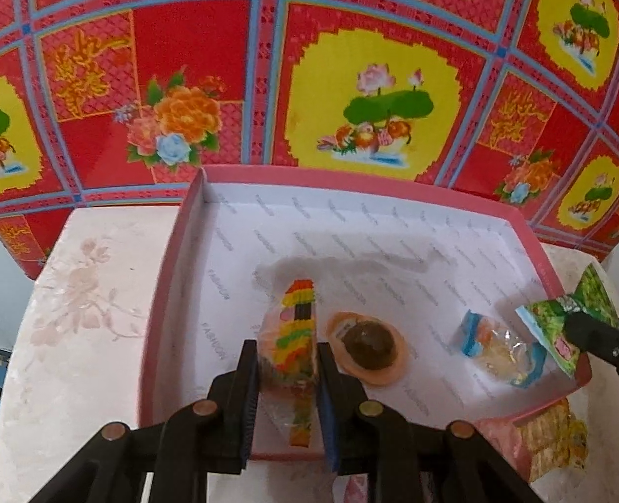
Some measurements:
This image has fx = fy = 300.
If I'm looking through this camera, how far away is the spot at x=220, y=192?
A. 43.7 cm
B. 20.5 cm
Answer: B. 20.5 cm
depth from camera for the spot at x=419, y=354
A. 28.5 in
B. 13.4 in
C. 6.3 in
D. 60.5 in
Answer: C. 6.3 in
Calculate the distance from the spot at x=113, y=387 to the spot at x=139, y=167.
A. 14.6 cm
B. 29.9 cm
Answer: A. 14.6 cm
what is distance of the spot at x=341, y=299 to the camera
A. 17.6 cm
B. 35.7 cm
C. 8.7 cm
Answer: A. 17.6 cm
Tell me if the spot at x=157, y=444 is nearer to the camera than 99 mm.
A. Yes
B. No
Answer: A. Yes
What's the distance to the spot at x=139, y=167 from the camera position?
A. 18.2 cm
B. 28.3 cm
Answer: A. 18.2 cm
